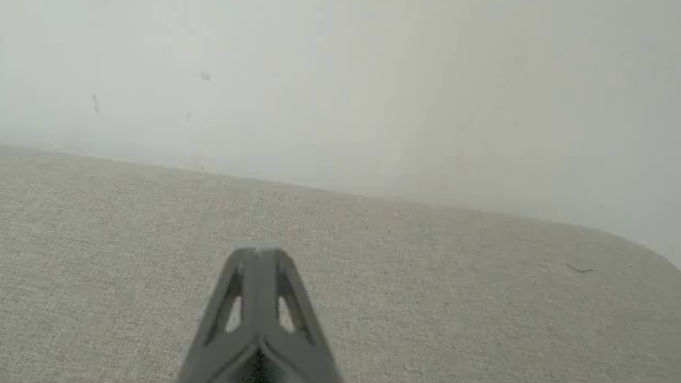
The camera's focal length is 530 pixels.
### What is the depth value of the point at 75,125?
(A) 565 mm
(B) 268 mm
(A)

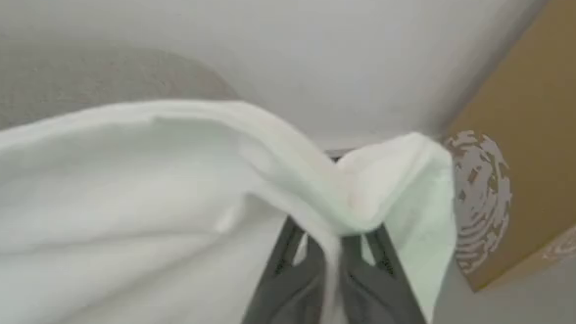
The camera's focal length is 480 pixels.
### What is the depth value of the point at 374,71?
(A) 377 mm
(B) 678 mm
(B)

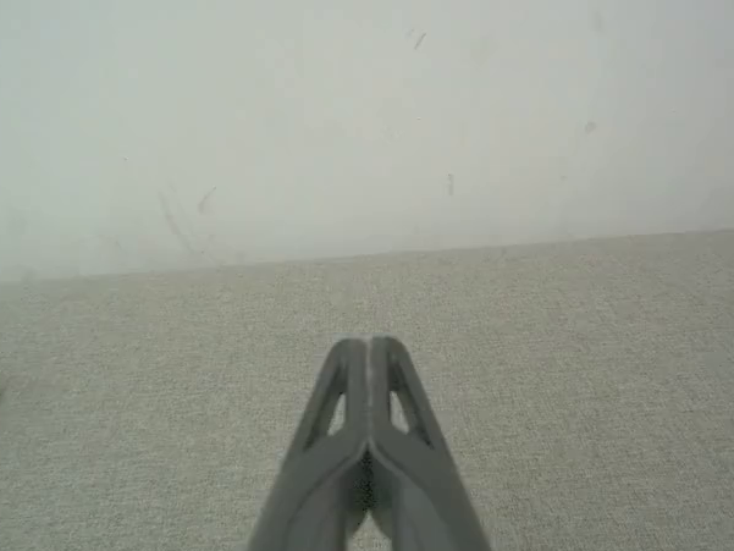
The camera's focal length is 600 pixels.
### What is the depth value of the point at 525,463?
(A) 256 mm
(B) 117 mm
(A)

